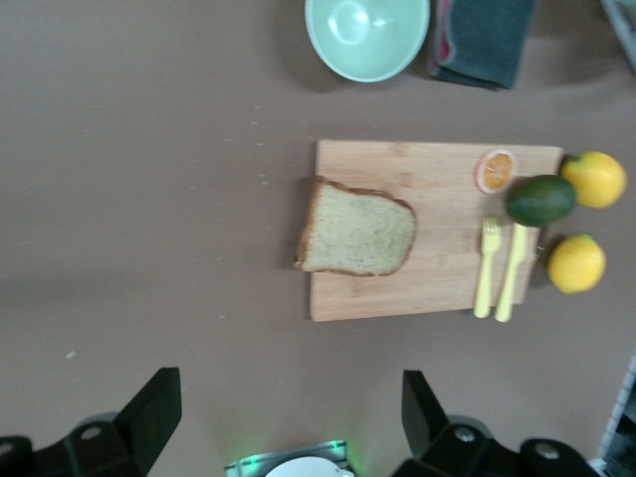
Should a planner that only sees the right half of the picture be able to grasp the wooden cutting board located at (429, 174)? yes
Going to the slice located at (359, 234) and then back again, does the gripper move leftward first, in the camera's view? no
